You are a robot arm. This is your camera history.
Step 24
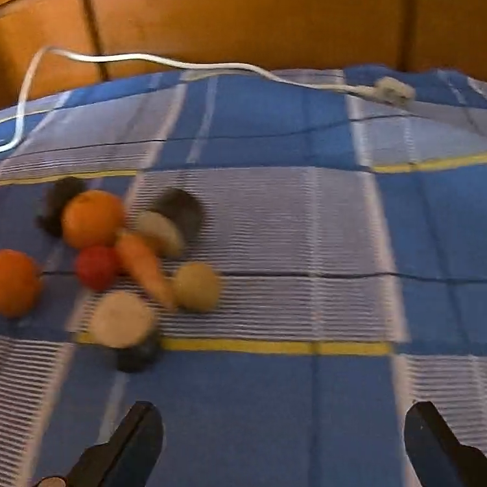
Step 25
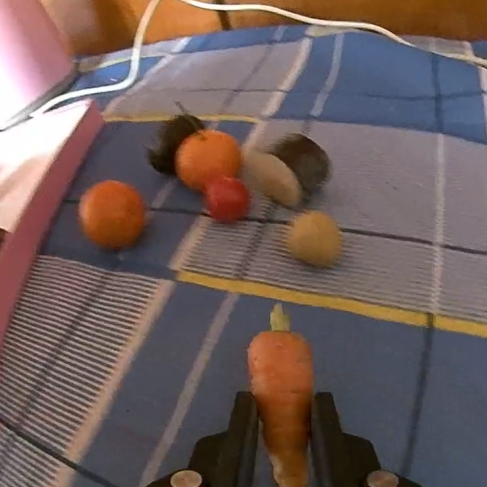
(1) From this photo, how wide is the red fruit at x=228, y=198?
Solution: 1.0 inches.
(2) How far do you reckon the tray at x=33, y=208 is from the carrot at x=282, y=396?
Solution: 8.4 inches.
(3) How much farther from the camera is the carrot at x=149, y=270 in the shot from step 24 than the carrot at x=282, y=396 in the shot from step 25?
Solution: 3.7 inches.
